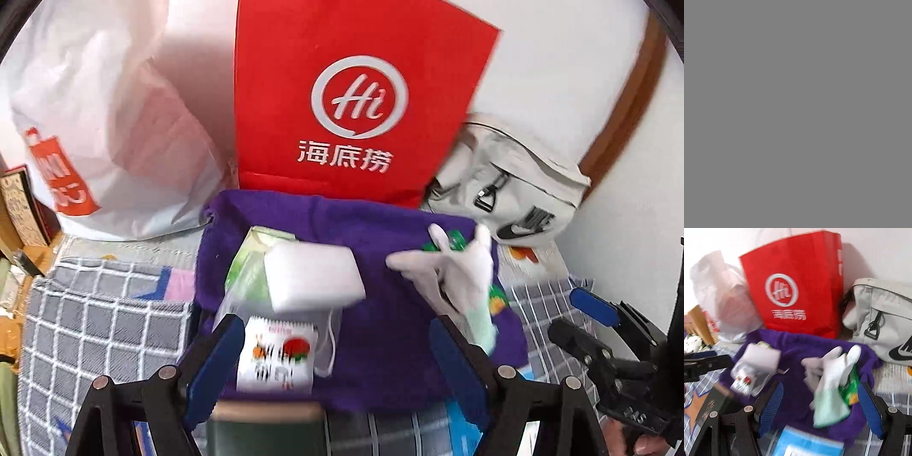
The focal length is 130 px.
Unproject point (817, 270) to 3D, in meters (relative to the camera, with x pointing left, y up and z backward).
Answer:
(-0.031, 0.136, -0.214)

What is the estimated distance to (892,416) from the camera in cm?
5.2

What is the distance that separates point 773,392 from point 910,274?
0.387 metres

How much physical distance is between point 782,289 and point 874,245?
0.253 m

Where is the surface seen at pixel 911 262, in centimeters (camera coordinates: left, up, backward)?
(-26.7, 21.2, -18.1)

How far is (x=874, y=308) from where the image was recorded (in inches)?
8.54

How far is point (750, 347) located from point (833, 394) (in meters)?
0.210

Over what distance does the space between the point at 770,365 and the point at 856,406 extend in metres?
0.192

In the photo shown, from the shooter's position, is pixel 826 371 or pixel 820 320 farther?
pixel 820 320

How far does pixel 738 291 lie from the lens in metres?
0.378

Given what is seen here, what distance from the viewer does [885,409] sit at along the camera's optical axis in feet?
0.196

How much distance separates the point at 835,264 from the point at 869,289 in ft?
0.296

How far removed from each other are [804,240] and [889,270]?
0.224 meters

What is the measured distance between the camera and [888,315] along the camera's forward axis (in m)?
0.200

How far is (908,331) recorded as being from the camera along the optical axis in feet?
0.589

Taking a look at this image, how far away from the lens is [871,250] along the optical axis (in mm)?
221

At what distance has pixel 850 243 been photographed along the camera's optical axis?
23.6cm

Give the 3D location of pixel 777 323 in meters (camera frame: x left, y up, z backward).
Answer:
(0.058, 0.053, -0.364)

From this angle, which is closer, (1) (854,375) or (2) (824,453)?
(2) (824,453)

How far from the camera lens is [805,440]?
0.136 metres

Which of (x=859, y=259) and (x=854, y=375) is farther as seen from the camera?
(x=859, y=259)
